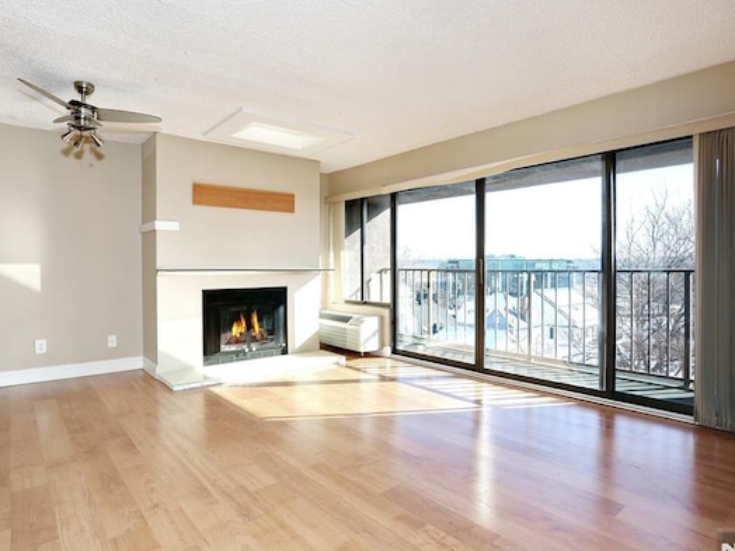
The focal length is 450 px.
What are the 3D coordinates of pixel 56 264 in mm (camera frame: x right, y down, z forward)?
(-3096, -113, 4435)

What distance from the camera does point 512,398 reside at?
154 inches

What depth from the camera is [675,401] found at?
3447mm

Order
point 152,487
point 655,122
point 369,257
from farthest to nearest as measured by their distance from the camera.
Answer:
point 369,257, point 655,122, point 152,487

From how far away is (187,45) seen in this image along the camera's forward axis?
2705 millimetres

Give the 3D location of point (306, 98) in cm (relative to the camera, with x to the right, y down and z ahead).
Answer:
(-49, -142, 362)

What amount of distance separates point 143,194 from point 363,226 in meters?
2.72

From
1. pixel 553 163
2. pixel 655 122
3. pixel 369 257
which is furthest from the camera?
pixel 369 257

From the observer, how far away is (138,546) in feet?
6.04

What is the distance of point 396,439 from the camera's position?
2994mm

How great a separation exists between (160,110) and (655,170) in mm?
4049

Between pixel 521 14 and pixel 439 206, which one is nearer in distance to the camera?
pixel 521 14

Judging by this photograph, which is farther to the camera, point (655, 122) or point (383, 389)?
point (383, 389)

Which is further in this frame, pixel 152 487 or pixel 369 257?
pixel 369 257

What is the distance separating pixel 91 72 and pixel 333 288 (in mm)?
4047

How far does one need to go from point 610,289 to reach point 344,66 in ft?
8.93

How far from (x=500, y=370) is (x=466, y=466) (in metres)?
2.11

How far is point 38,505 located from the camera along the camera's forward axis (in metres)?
2.14

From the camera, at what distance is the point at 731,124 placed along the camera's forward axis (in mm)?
2999

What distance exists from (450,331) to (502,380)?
1063 mm

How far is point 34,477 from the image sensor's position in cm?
242

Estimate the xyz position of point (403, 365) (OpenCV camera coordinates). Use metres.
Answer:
(0.41, 1.03, 5.22)

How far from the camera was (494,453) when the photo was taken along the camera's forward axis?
2.78 meters
